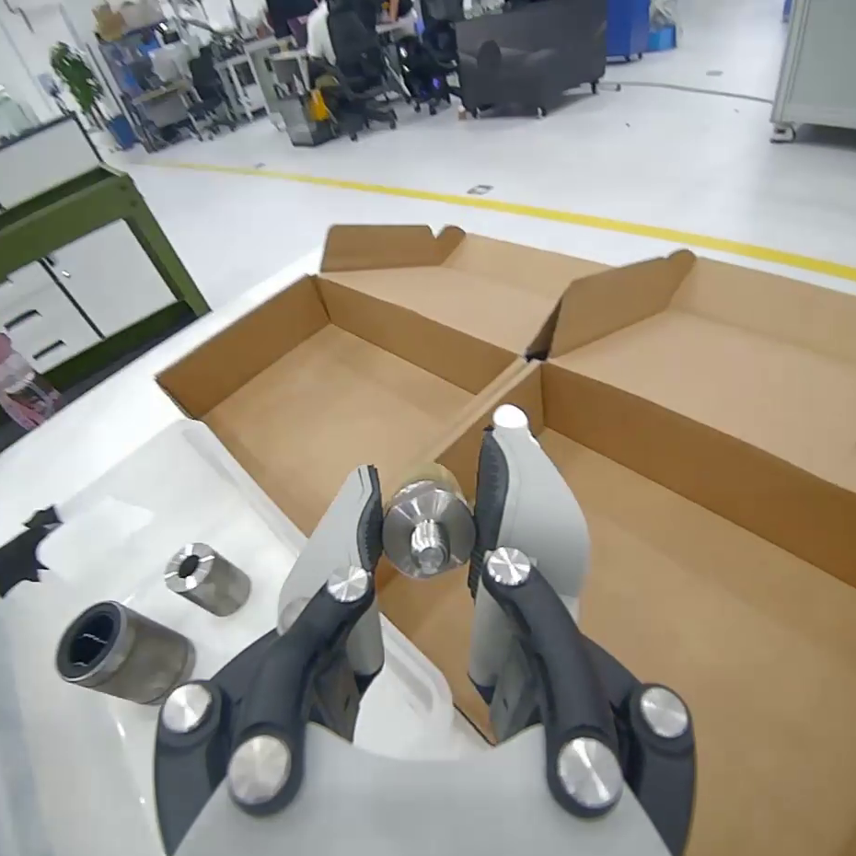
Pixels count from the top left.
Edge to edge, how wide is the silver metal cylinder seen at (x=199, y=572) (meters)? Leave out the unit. 0.037
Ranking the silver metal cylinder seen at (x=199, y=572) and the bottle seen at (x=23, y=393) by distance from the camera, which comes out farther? bottle
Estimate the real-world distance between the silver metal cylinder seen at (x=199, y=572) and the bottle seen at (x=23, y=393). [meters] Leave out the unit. 0.922
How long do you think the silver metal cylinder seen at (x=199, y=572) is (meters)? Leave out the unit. 0.060
